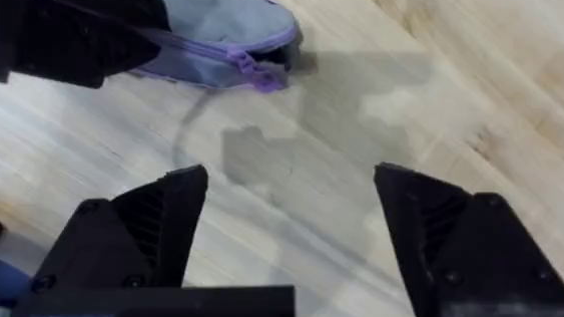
Compute the depth of pixel (415, 14) in camera coordinates. Answer in cm.
=> Around 35.2 cm.
Compute the depth of the bag at pixel (225, 27) in camera coordinates. Answer in cm.
=> Around 27.2 cm.
Compute the depth of pixel (280, 55) in camera coordinates. Answer in cm.
=> Around 29.2 cm.
Compute the depth of pixel (459, 126) in camera coordinates. Answer in cm.
=> Around 38.3 cm.
Compute the depth of pixel (435, 115) in camera coordinates. Answer in cm.
=> Around 37.9 cm.
Compute the depth of pixel (431, 12) in camera coordinates. Answer in cm.
=> Around 35.2 cm.
Estimate depth: pixel (500, 31). Answer in cm.
=> I'd say 35.9 cm.
